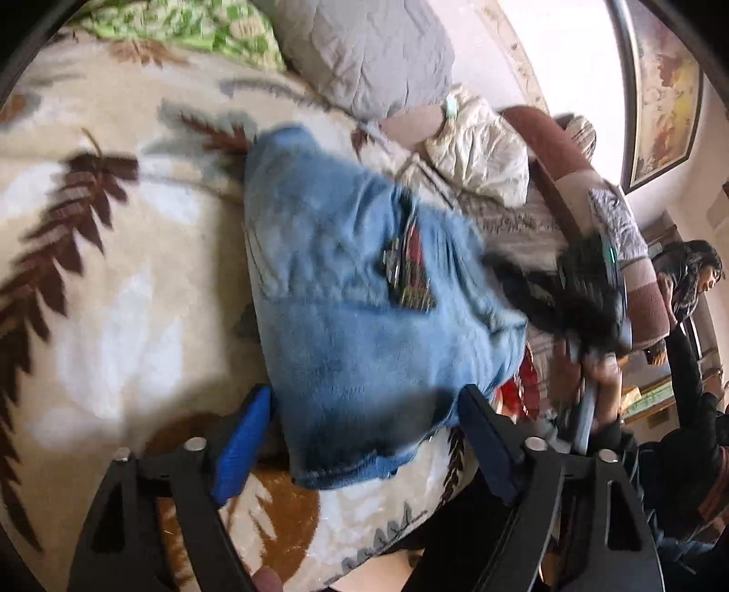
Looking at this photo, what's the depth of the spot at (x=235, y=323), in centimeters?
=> 14.2
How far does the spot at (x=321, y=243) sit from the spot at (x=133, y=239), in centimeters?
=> 10.4
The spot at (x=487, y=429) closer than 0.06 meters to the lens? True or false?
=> False.
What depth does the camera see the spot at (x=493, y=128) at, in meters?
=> 0.628
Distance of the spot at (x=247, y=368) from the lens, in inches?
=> 5.4
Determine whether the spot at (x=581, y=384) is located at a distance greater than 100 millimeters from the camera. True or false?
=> True.
